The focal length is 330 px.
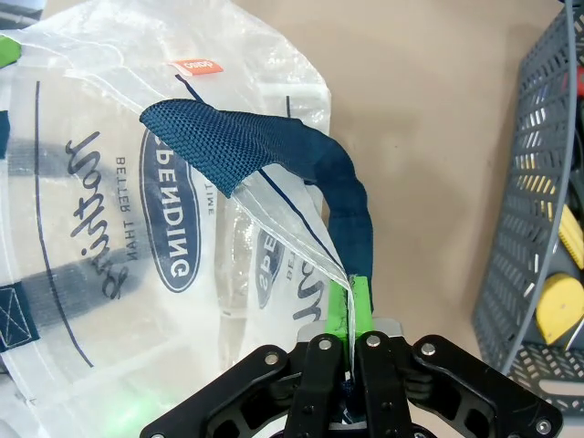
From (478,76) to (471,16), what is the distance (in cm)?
5.1

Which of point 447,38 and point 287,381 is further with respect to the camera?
point 447,38

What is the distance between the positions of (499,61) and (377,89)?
3.95 inches

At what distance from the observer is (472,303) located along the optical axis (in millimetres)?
220

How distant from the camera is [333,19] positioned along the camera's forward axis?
0.723ft

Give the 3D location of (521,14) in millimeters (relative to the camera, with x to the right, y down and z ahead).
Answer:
(186, -171, 174)

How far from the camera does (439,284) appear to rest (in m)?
0.23

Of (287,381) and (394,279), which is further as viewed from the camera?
(394,279)

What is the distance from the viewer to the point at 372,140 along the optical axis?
0.745ft

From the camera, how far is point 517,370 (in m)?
0.17

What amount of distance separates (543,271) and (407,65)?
167mm

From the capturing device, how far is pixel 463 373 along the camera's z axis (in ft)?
0.27

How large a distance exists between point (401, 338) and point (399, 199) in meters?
0.14

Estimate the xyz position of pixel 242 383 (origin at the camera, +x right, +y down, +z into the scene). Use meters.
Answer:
(-0.013, 0.045, 0.090)

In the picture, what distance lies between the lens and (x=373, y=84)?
0.724 ft

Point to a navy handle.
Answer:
(275, 151)

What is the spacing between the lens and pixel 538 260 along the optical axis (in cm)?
13.2
